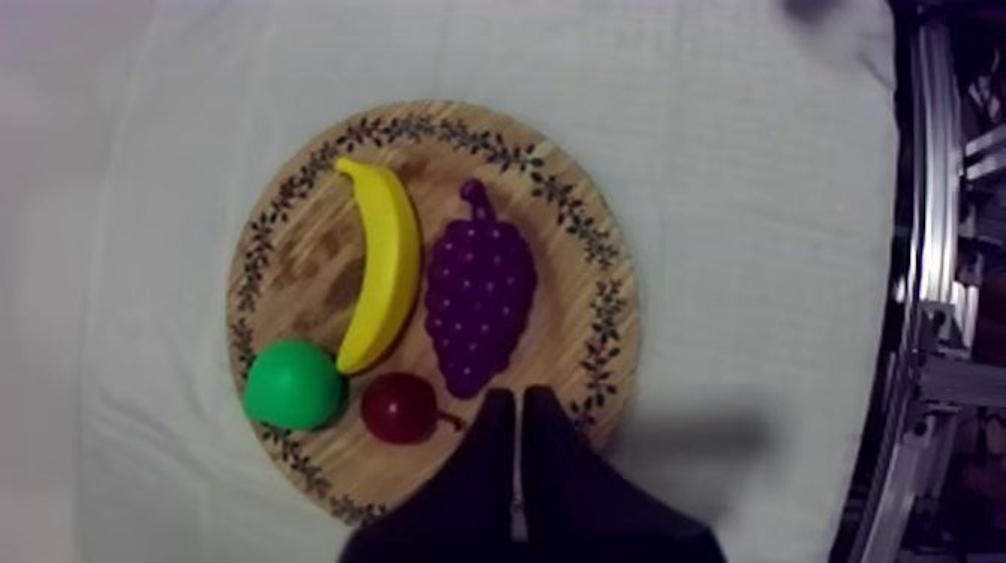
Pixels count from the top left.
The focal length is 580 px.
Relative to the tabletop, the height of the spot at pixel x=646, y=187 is 0.0 inches.
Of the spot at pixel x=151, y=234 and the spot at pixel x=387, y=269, the spot at pixel x=387, y=269 is higher.
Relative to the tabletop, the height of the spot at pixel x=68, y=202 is 1.6 inches.
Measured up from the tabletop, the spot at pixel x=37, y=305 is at 2.5 inches.
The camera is 15.2 inches above the tabletop.
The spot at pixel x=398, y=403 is 1.6 inches above the tabletop.
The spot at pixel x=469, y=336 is 1.7 inches above the tabletop.
